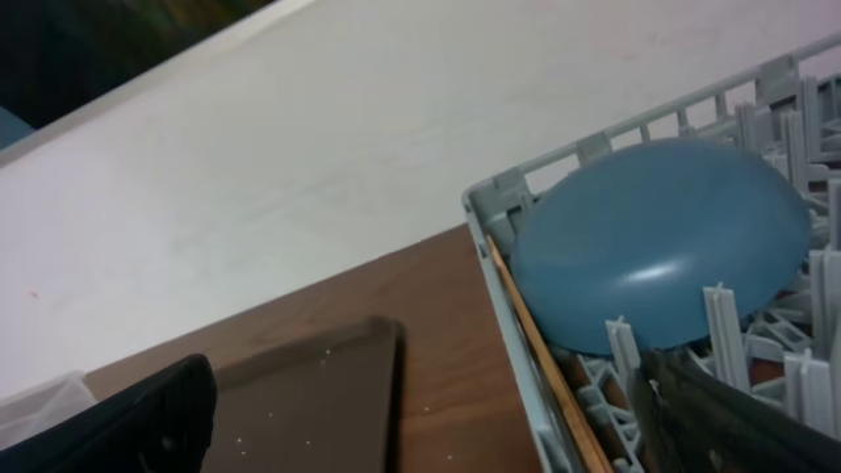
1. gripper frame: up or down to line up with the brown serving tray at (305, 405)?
down
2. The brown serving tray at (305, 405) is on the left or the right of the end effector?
left
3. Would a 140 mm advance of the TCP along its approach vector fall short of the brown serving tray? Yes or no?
yes
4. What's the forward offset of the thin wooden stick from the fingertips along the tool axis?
70 mm
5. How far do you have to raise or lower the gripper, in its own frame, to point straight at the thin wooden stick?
down by 107 mm
